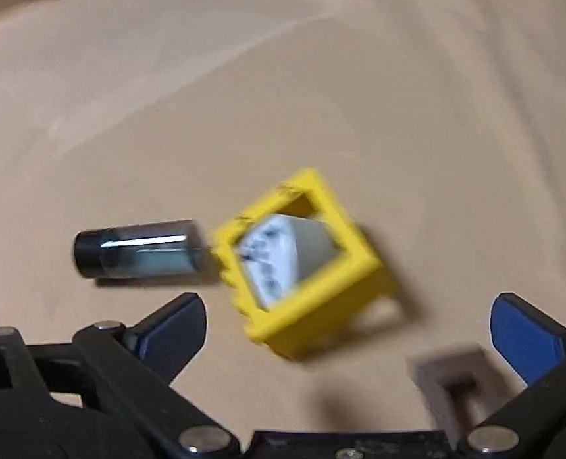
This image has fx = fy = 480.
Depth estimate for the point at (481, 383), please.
Roughly 6.8 inches.
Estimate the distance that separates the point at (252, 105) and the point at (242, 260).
That's roughly 7.1 inches.
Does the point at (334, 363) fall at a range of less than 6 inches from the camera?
no
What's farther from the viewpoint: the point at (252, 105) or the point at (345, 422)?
It would be the point at (252, 105).
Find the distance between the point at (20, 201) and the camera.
12.5 inches or so.
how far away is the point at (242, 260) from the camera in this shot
The point at (242, 260) sits about 8.3 inches away.
